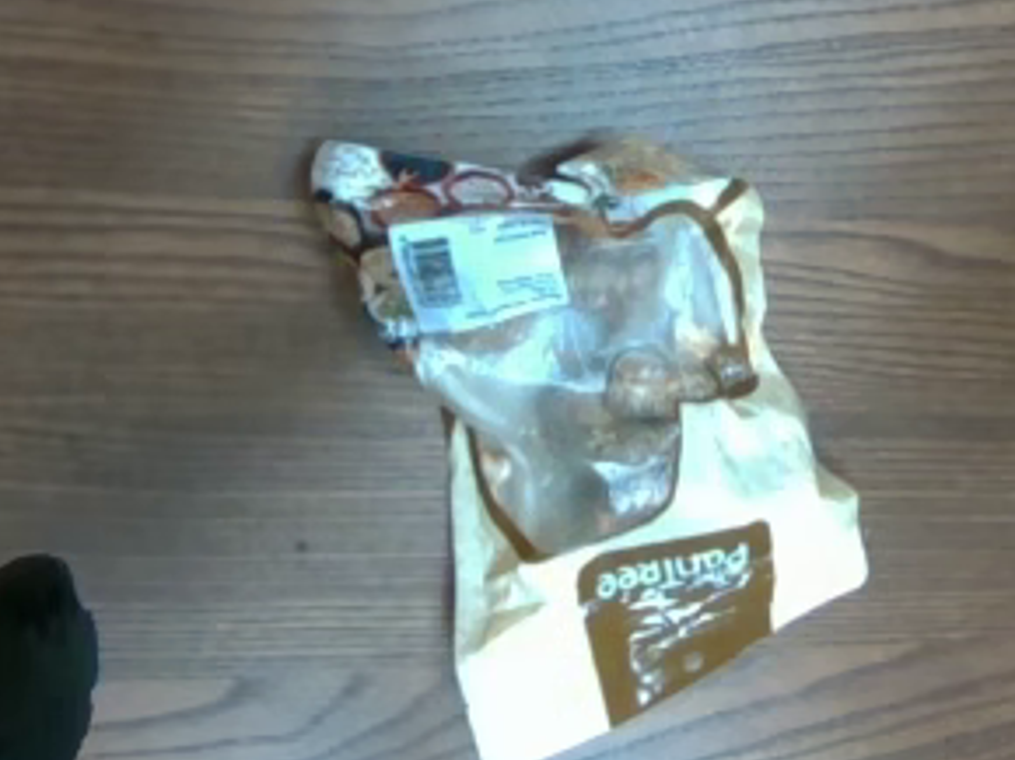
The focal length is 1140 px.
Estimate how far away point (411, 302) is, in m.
0.35
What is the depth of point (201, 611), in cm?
37.7
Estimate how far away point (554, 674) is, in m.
0.38
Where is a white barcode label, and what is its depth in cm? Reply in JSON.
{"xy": [477, 267], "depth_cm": 34.9}
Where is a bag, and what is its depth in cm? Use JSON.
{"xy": [589, 436], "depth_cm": 37.7}
